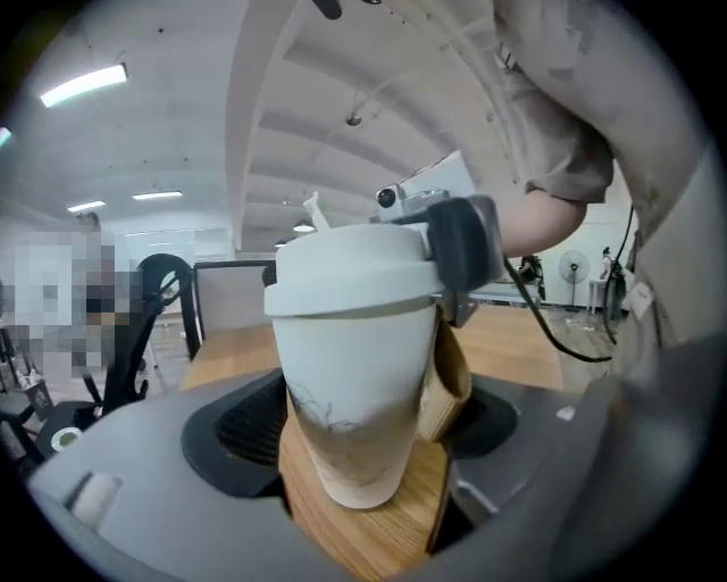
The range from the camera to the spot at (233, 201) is 2.21 m.
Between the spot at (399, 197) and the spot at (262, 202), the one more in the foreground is the spot at (399, 197).
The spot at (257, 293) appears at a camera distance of 0.62 m.
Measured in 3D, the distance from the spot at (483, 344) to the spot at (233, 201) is 3.35 m.
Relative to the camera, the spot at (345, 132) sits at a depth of 2.83 m.
